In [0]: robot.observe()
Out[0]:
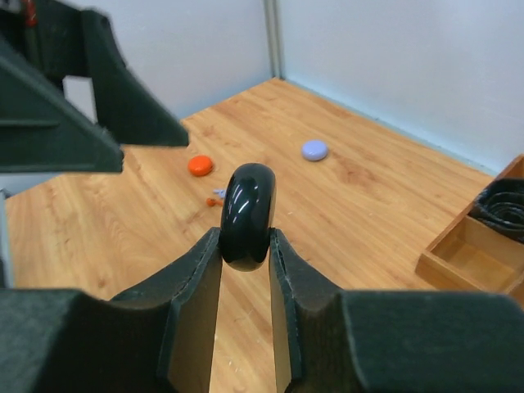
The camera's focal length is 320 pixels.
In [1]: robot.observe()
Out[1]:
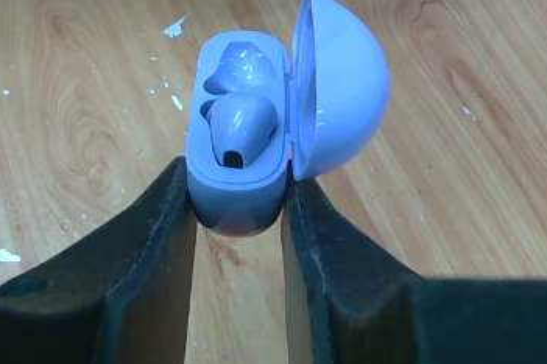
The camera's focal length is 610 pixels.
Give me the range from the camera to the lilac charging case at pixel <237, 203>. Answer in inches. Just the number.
4.5
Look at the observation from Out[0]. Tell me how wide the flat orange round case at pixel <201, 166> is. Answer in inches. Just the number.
2.0
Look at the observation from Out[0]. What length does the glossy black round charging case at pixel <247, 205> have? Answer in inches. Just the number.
1.8
